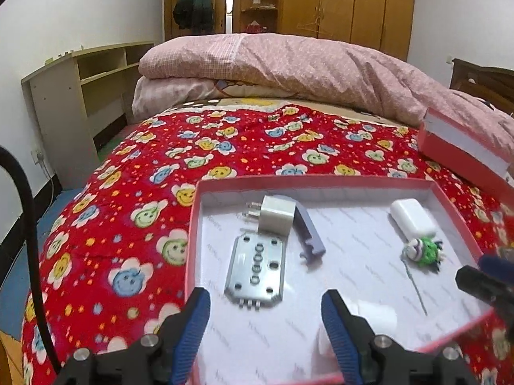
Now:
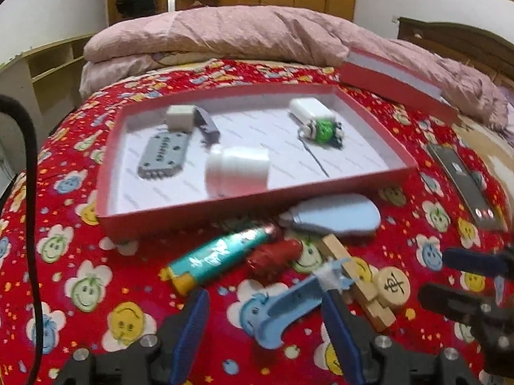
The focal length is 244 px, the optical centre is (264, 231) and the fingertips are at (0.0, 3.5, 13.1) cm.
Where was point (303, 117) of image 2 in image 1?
[407, 230]
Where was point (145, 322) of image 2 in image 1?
out of view
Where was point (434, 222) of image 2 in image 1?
[498, 351]
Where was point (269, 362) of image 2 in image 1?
out of view
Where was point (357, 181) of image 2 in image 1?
[456, 335]
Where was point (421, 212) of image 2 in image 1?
[490, 342]
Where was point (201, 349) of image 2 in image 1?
out of view
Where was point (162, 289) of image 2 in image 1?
out of view
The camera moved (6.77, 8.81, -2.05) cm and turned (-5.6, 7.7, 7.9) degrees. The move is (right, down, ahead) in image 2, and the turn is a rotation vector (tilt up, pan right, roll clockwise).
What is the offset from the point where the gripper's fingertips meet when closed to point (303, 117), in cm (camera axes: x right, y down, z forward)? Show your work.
Same point in image 1: (407, 230)
Lens distortion: too large to triangulate
Estimated depth: about 25.0 cm
Right of the camera: about 4.5 cm
Down from the camera: about -12.8 cm
Offset = (right, down, depth) - fingertips = (4.5, -12.8, 25.0) - (0.0, 3.5, 13.1) = (4.5, -16.3, 11.9) cm
Would closing now pinch that exact spot? no
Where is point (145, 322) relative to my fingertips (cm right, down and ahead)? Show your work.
Same point in image 1: out of view, so can't triangulate
Estimated depth: about 13.2 cm
Right of the camera: about -7.4 cm
Down from the camera: about 5.7 cm
Offset = (right, down, depth) - fingertips = (-7.4, 5.7, 13.2) - (0.0, 3.5, 13.1) = (-7.4, 2.2, 0.1) cm
Would closing now pinch that exact spot? no
